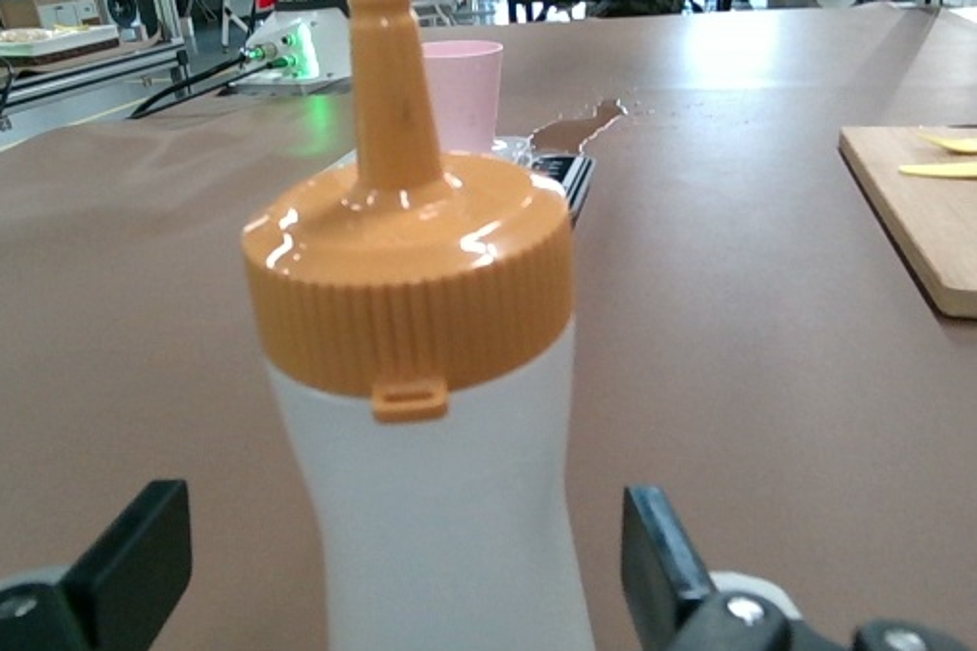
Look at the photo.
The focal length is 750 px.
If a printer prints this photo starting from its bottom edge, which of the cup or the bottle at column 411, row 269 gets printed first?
the bottle
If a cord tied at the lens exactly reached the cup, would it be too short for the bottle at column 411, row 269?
no
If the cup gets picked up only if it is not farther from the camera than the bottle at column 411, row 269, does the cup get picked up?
no
